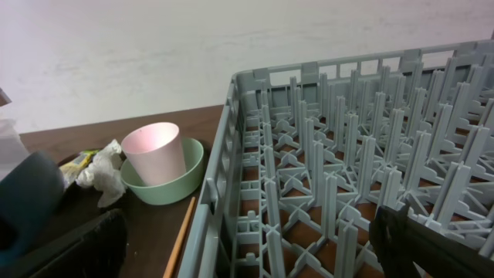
Suppose the gripper grabbed at its current spot and missed the pink cup; from the camera's view, was the miss to the left or right of the pink cup?
Options: left | right

right

To set a sponge in the opposite half of the image from the part of the green bowl seen at (167, 193), should the robot put it in the right or left half?
Options: right | left

right

Would nudging the camera rightward bring the pink cup closer to the middle of the view?
Options: yes | no

no

